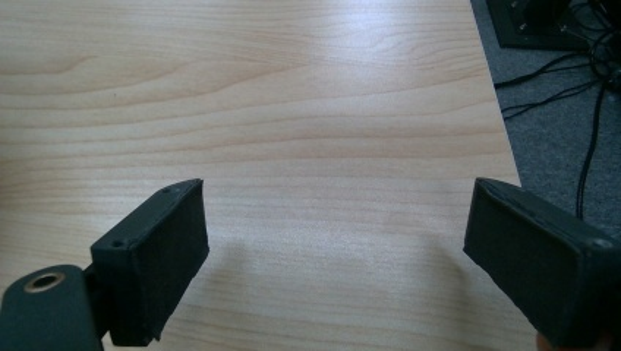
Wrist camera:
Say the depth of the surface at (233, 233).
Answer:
0.115 m
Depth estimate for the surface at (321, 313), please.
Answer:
0.102 m
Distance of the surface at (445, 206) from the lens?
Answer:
0.119 m
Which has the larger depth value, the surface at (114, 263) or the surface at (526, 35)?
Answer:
the surface at (526, 35)
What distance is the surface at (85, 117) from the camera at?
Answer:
0.143 m
